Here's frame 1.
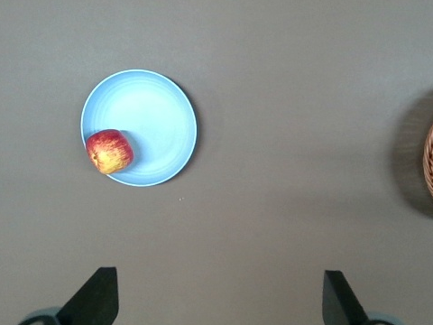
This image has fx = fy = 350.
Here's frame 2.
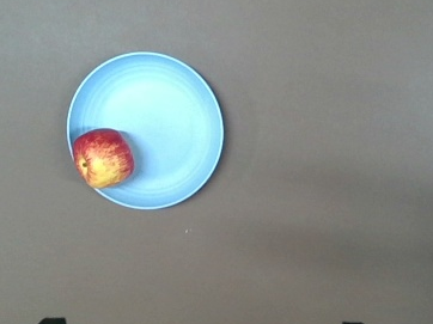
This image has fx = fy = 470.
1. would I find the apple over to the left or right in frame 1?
left
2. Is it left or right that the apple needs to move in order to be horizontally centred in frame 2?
right
